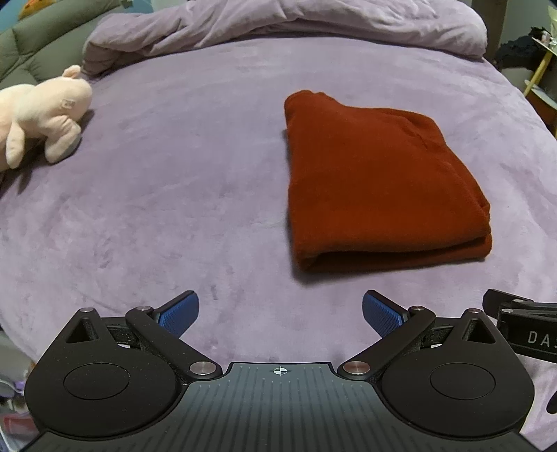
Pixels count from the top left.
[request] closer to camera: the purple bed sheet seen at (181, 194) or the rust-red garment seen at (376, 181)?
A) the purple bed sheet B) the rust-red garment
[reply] B)
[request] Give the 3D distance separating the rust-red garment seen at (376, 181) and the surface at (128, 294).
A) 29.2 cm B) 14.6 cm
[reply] A)
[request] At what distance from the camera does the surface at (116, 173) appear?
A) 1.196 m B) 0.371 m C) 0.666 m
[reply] B)
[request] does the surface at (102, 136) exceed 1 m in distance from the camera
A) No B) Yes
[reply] A)
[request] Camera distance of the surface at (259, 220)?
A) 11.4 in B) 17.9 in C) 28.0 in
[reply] A)
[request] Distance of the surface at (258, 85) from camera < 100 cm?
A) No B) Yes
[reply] B)
